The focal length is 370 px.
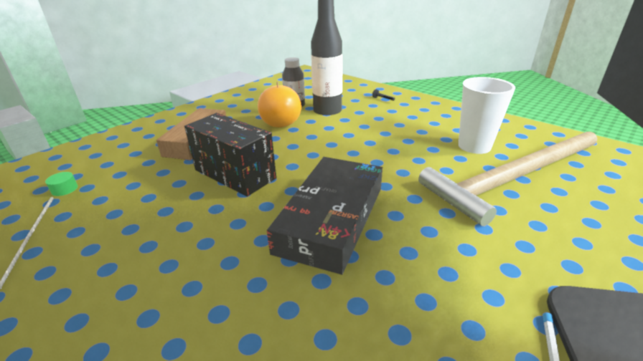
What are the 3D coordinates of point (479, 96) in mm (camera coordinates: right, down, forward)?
(235, -125, 546)

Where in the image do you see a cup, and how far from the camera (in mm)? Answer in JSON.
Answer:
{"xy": [482, 112], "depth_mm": 558}

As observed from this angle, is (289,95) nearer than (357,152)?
No

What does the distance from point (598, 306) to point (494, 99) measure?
1.018 ft

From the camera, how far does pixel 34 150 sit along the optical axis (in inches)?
79.59

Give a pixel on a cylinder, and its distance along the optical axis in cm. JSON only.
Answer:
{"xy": [62, 183], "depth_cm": 52.2}

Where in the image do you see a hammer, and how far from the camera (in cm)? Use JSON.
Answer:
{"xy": [498, 177], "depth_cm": 50.4}

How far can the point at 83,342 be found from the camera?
33.4 centimetres

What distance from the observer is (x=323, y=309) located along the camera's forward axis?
0.36 m

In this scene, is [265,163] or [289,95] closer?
[265,163]

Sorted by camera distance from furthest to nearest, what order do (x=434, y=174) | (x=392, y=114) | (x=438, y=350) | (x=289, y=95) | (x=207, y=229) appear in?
(x=392, y=114) → (x=289, y=95) → (x=434, y=174) → (x=207, y=229) → (x=438, y=350)

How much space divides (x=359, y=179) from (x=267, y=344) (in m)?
0.23

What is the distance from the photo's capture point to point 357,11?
8.771 ft

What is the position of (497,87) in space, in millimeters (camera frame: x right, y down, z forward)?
(282, -149, 590)

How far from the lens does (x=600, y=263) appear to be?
1.304 ft

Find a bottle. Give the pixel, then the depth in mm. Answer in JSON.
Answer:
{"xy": [294, 77], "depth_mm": 747}

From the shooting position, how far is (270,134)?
0.51 meters

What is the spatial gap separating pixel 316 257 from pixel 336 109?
16.64 inches

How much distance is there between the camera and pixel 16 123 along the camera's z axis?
1924 millimetres

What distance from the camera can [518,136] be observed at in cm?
65.0

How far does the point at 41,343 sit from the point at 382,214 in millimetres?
376
